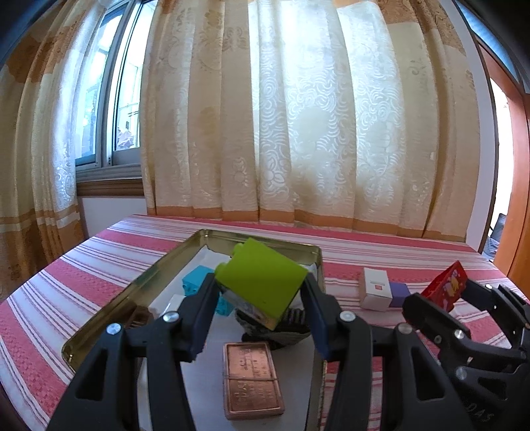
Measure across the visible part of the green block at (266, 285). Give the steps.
Actual size ≈ 3.7 cm
Edges: (229, 261), (291, 301)
Size in the image = √((291 − 229)² + (301 − 261)²) = 74 px
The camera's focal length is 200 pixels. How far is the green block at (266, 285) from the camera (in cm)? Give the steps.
Depth = focal length × actual size ÷ size in the image = 200 × 3.7 ÷ 74 = 10.0 cm
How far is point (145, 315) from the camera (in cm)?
17.5
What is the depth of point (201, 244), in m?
0.33
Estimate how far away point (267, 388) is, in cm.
11.6
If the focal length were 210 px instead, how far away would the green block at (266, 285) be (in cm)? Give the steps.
Depth = focal length × actual size ÷ size in the image = 210 × 3.7 ÷ 74 = 10.5 cm
